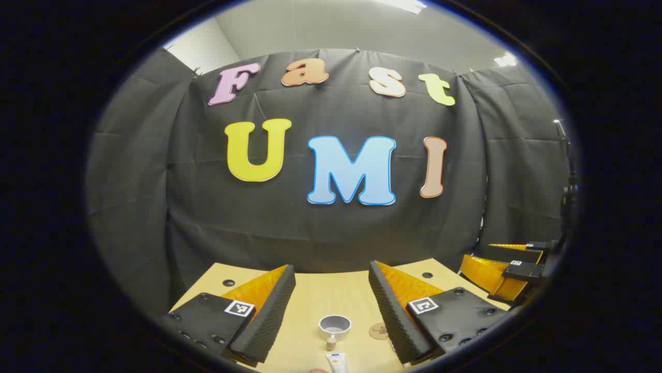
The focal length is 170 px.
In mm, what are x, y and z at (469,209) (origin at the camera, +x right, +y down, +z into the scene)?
(725, 109, 640)

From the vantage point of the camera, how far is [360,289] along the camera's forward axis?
57.7cm

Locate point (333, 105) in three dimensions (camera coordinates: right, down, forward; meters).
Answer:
(0.012, -0.410, 0.618)

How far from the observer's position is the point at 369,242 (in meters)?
0.69

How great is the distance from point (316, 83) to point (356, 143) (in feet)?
1.22

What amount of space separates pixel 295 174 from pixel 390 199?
41.6cm

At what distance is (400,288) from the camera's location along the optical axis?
0.09 m

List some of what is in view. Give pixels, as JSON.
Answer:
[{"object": "tube", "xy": [336, 362]}, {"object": "cup", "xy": [334, 326]}]

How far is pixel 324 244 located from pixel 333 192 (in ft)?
0.86

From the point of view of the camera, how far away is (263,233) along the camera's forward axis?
2.230ft

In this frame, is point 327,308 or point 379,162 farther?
point 379,162

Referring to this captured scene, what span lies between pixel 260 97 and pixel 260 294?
0.82 meters

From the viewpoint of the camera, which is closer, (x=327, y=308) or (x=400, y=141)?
(x=327, y=308)

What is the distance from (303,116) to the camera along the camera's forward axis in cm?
62.5

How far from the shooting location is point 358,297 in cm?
52.4

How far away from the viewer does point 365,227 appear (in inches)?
27.02

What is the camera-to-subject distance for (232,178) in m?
0.66
